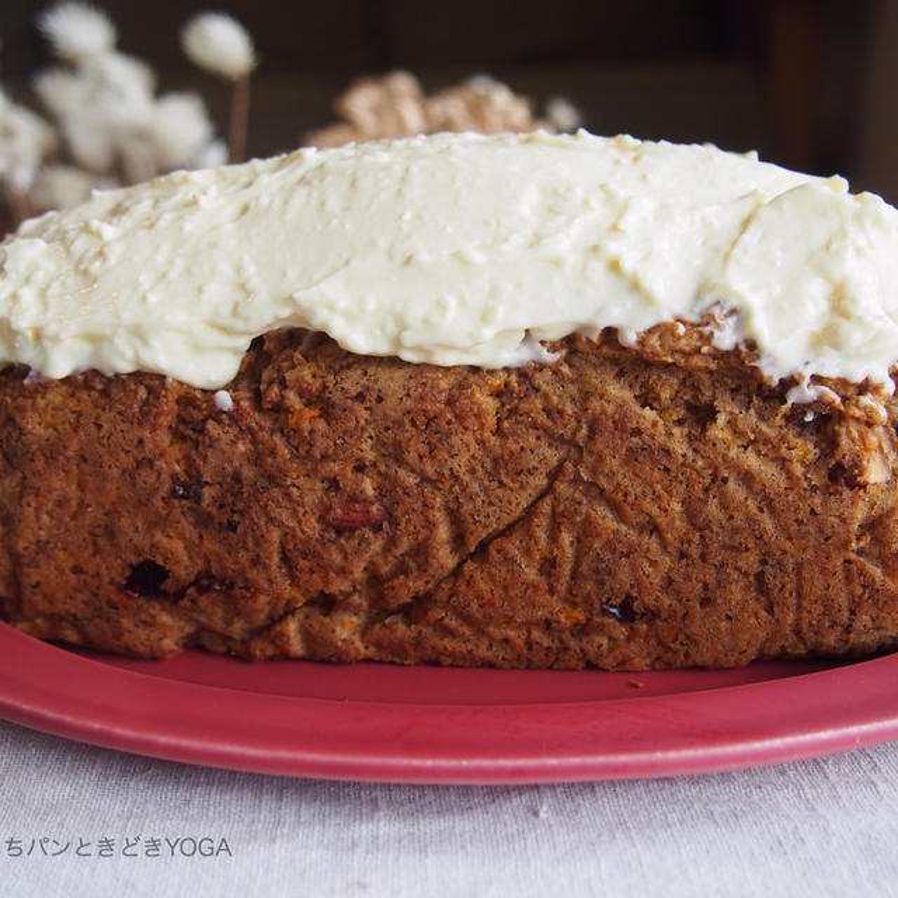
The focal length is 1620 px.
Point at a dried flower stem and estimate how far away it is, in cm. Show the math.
Position in the image: (239, 118)
Endpoints: (235, 162), (242, 75)
Apparent span = sqrt((242 - 235)^2 + (162 - 75)^2) = 87 px
Actual span: about 2.3 cm
Depth = focal length * actual span / apparent span = 1620 * 2.3 / 87 = 42.8 cm
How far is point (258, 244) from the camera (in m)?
0.297
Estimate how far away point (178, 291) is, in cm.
29.3
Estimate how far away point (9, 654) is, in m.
0.293
